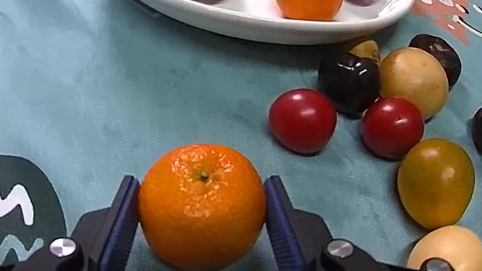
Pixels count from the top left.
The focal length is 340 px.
* **the orange aperture needed:** 4 cm
* **depth reading for the white plate:** 17 cm
* **farther object (the orange | the blue tablecloth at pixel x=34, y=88):** The blue tablecloth
